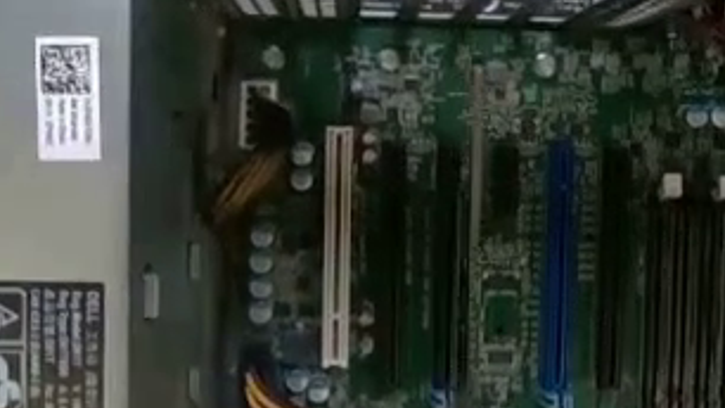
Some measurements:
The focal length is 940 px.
Seen from the camera, the white sticker at [69, 136] lies at a depth of 19.3 centimetres.
Based on the photo, the length of the white sticker at [69, 136] is estimated at 2.5 centimetres.
The width of the white sticker at [69, 136] is 1.2 centimetres.
